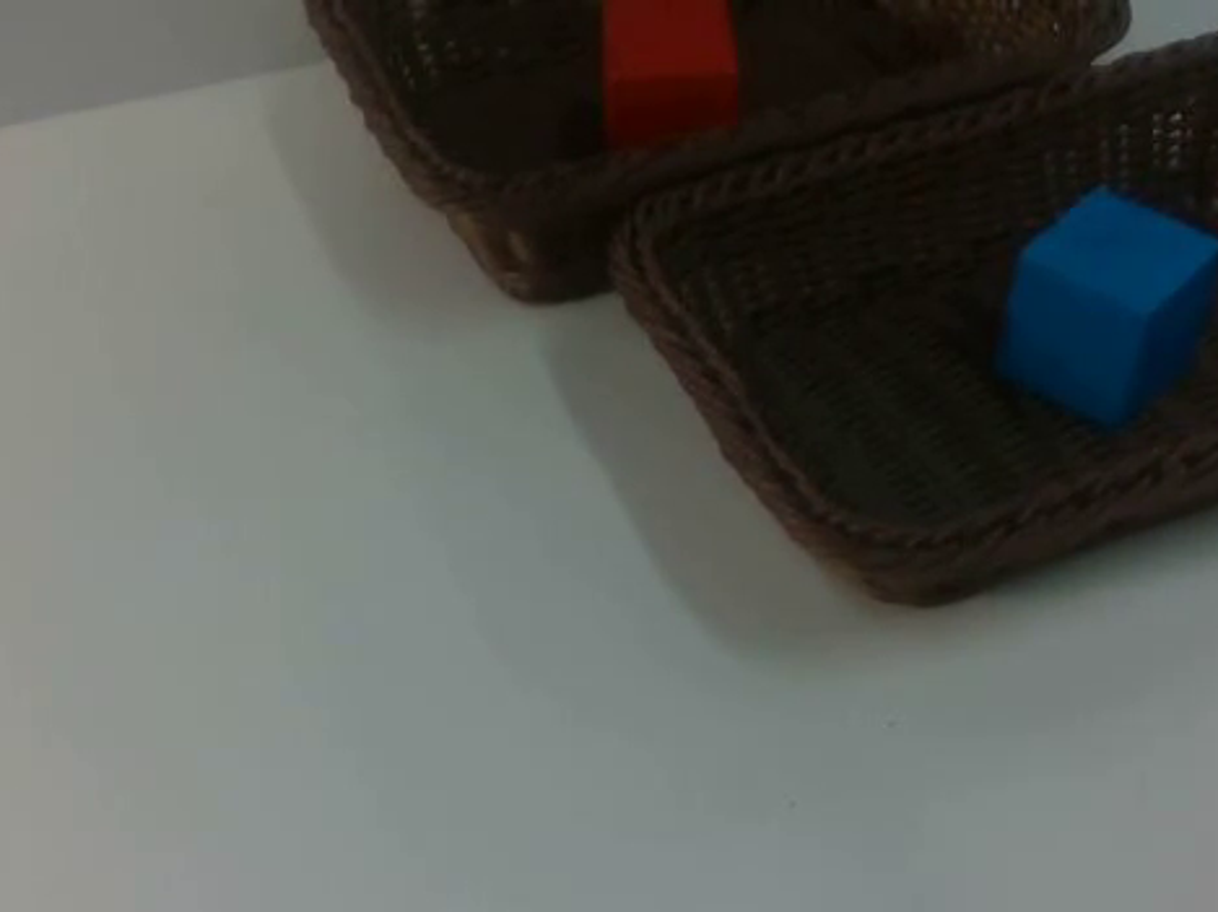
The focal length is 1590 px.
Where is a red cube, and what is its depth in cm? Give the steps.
Location: (671, 53)
Endpoints: (606, 74), (736, 74)
Apparent size = 736 − 606 = 130 px
Physical size ≈ 4.8 cm
Depth = focal length × physical size ÷ apparent size = 1590 × 4.8 ÷ 130 = 58.7 cm
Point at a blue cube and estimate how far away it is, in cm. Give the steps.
Location: (1118, 284)
Endpoints: (1066, 406), (1149, 208)
Apparent size = √((1149 − 1066)² + (406 − 208)²) = 215 px
Physical size ≈ 7.0 cm
Depth = focal length × physical size ÷ apparent size = 1590 × 7.0 ÷ 215 = 51.8 cm
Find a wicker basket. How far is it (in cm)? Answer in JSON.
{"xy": [821, 287], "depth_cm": 58.8}
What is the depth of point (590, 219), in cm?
57.5
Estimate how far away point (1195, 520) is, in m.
0.536
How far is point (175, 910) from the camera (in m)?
0.455
